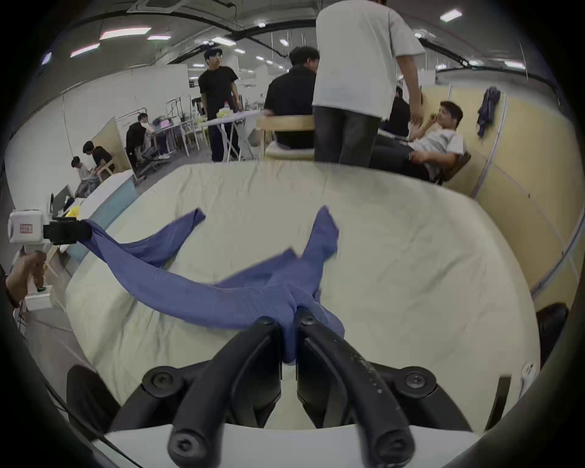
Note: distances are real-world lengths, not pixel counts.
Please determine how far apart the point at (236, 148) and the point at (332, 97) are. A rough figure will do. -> 1565 millimetres
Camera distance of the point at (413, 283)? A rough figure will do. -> 335 millimetres
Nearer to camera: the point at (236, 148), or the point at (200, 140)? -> The point at (236, 148)
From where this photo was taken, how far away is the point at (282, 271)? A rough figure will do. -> 376 millimetres
